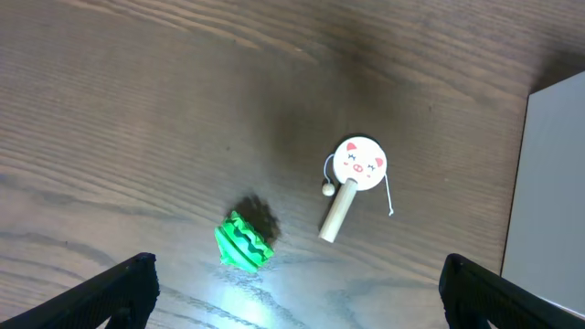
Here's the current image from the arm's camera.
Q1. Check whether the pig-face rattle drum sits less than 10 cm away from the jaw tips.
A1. No.

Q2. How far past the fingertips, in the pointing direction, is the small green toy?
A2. ~10.7 cm.

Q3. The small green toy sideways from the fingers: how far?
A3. Left: 3.6 cm.

